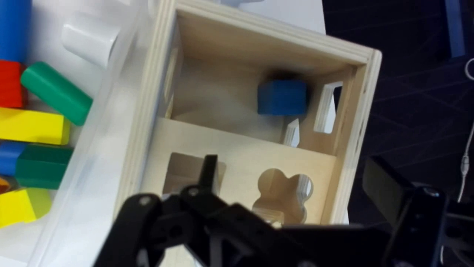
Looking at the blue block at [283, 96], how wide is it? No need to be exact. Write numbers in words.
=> thirty-one millimetres
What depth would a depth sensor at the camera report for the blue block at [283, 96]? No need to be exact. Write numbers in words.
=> two hundred forty-two millimetres
